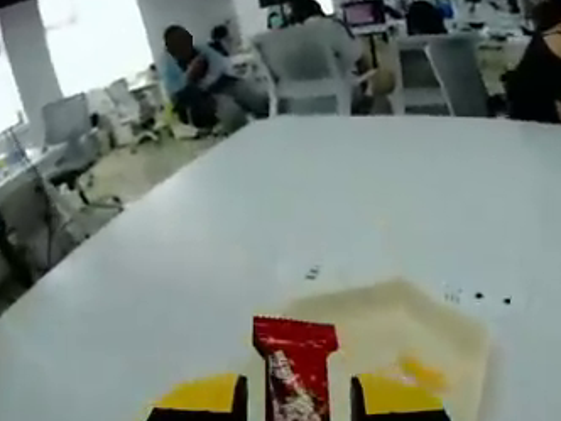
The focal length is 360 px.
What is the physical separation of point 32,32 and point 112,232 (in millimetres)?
4738

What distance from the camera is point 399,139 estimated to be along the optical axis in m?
0.726

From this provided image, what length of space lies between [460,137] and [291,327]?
679 mm

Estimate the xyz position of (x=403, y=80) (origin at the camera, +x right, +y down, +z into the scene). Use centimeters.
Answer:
(57.5, -62.0, 155.0)

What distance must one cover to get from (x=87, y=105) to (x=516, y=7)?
20.067ft

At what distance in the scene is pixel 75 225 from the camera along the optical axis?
226.9cm

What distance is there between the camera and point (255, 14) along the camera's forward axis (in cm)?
537.0

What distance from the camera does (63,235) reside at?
2.236m

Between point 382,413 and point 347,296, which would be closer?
point 382,413

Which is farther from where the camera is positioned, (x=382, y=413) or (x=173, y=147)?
(x=173, y=147)

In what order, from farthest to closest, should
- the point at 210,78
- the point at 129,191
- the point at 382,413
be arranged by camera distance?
the point at 129,191
the point at 210,78
the point at 382,413

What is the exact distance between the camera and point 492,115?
110.6 cm

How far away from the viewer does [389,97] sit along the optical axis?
1.711 m

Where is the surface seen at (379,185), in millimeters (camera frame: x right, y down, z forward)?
(165, -42, 581)

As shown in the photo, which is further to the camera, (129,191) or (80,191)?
(129,191)

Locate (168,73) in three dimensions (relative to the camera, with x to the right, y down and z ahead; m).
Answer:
(-0.847, -1.016, 2.443)

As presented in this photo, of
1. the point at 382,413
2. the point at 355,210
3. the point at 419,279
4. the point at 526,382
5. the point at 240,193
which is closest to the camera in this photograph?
the point at 382,413

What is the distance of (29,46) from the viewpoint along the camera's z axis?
3.483 m

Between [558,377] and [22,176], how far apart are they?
2.236 m

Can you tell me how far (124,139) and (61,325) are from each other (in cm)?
434.3

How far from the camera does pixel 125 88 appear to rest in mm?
4013

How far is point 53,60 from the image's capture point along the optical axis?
3.812 m

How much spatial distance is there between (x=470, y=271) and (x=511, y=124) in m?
0.523
